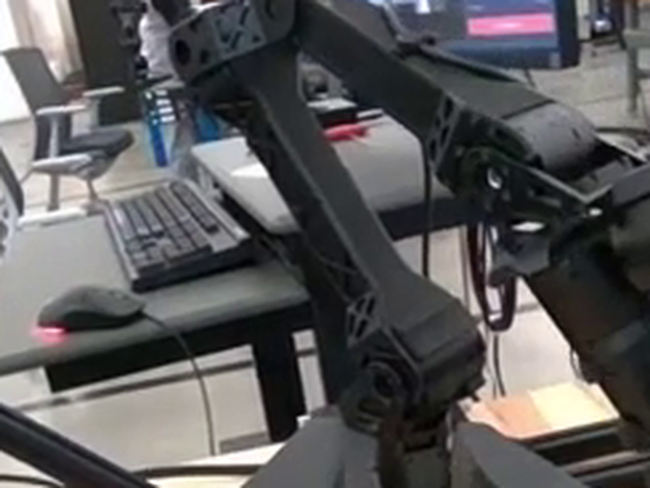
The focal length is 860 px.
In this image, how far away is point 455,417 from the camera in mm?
596

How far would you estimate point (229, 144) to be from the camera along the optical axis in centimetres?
144.2

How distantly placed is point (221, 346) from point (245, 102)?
0.413m

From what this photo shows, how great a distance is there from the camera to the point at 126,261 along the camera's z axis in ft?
3.557

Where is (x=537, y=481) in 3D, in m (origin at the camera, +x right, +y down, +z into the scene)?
(0.021, 0.024, 0.084)

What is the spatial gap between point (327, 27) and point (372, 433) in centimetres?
26.8

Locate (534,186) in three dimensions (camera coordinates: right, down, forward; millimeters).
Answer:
(105, -28, 435)

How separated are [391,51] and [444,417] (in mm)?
249

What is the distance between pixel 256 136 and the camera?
23.60 inches

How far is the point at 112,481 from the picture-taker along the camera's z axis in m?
0.558

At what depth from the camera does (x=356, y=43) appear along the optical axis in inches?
20.17

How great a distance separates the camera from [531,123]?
0.448 m

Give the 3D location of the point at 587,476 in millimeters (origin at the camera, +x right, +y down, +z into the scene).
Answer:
(191, 169, 617)

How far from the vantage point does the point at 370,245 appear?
1.880 feet

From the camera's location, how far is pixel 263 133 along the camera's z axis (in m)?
0.595

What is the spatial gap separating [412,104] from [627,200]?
0.442 feet
